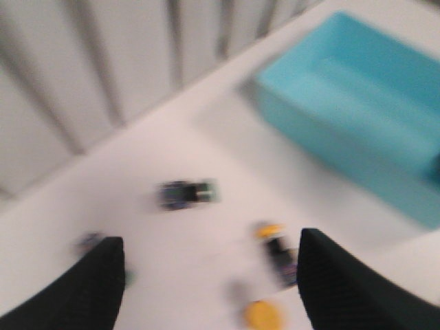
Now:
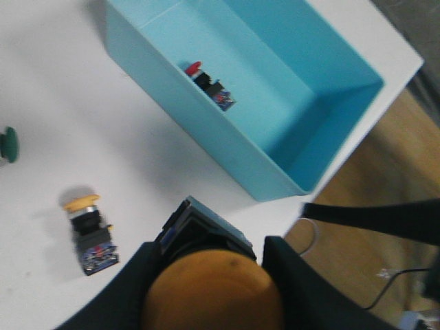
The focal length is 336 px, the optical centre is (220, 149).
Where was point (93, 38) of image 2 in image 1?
[252, 111]
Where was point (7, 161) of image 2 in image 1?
[209, 206]
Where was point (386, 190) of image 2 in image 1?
out of view
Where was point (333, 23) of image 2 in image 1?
out of view
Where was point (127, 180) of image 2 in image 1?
[296, 214]
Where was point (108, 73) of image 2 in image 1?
[267, 134]
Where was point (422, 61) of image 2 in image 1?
out of view
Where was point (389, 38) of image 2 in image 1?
out of view
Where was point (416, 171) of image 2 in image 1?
out of view
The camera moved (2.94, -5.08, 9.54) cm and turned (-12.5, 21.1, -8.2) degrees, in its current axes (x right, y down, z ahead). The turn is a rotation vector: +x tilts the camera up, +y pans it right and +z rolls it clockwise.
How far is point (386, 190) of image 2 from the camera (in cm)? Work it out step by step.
Same point in image 1: out of view, so can't triangulate
Depth by eye ~ 155.8 cm
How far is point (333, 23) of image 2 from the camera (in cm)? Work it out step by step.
Same point in image 1: out of view, so can't triangulate
Depth by eye ~ 63.0 cm
